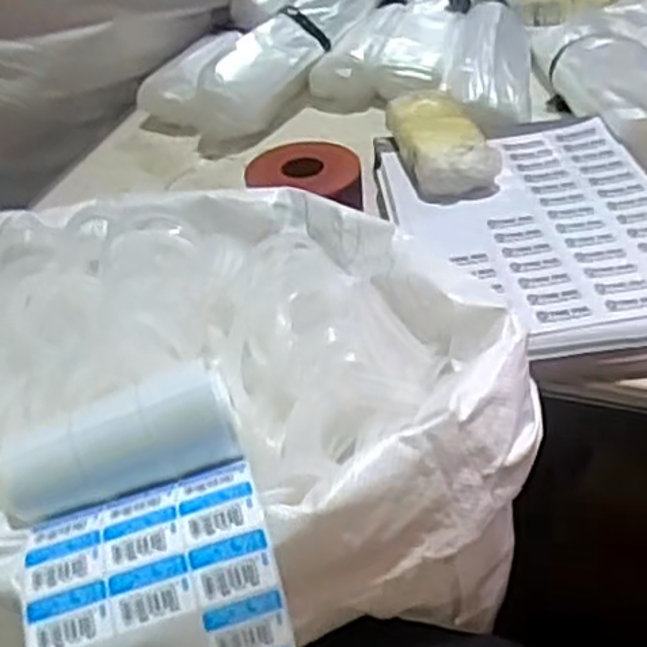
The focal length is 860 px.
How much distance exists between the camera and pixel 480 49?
0.878 metres

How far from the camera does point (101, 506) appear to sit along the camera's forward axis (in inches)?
16.67

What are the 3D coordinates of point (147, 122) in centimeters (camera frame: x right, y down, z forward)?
(-19.4, -22.1, 93.9)

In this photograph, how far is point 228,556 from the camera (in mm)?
387

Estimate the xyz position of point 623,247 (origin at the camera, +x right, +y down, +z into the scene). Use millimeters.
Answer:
(221, -56, 632)

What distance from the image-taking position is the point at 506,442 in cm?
44.4

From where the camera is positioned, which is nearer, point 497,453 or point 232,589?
point 232,589

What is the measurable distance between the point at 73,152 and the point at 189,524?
29.41 inches

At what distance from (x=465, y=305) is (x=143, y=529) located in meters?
0.220

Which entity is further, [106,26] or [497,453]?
[106,26]

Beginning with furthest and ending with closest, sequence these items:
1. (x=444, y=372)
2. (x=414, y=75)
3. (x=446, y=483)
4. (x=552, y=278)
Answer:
(x=414, y=75)
(x=552, y=278)
(x=444, y=372)
(x=446, y=483)

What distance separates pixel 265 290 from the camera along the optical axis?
1.778 ft

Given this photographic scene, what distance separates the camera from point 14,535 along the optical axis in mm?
426

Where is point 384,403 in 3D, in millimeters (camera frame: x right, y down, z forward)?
(32, 42, 458)

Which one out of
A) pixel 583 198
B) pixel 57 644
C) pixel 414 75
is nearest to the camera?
pixel 57 644

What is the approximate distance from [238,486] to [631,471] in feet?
1.831

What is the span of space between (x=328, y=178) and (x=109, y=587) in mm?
443

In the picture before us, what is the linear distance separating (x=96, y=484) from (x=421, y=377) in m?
0.182

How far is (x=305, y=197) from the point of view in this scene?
0.611 meters

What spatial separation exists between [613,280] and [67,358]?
1.219 ft

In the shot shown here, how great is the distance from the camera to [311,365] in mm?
486

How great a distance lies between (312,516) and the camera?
15.44 inches

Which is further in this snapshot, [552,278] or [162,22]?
[162,22]
